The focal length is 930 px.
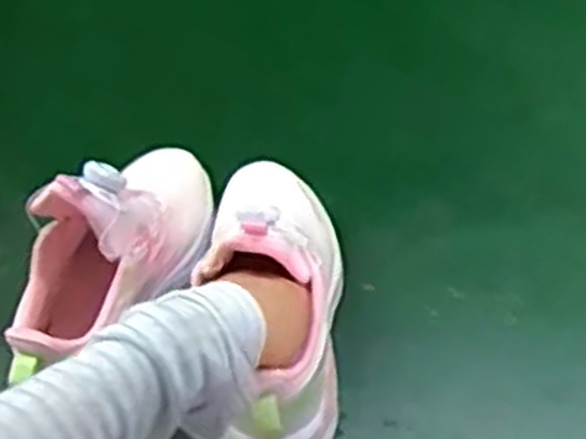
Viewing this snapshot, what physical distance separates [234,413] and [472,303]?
0.258 meters

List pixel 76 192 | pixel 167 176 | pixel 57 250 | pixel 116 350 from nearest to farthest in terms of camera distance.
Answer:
pixel 116 350 → pixel 76 192 → pixel 57 250 → pixel 167 176

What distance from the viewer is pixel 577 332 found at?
692mm

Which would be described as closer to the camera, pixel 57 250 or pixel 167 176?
pixel 57 250

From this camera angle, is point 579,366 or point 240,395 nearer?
point 240,395

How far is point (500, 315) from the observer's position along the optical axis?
70.5 centimetres

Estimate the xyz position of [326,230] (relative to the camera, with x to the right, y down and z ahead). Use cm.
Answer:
(2.5, 0.9, 69.1)

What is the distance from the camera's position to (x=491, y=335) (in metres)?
0.694

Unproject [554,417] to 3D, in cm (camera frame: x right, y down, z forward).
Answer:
(18.6, 14.1, 65.1)

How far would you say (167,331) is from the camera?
1.582 feet

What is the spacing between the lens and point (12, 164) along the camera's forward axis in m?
0.762

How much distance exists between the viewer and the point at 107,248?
0.591m

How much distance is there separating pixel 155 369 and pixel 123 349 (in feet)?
0.064

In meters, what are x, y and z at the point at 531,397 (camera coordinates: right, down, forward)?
(0.172, 0.128, 0.662)

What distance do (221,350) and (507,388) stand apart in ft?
0.871

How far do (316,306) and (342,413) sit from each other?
8.9 cm

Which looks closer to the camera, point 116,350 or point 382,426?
point 116,350

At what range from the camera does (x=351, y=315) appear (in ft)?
2.280

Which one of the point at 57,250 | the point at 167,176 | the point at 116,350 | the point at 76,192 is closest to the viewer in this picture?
the point at 116,350

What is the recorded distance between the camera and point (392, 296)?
0.709 metres

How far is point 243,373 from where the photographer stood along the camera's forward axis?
506 millimetres

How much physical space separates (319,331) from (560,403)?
7.76 inches

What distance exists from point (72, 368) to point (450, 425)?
29.1cm
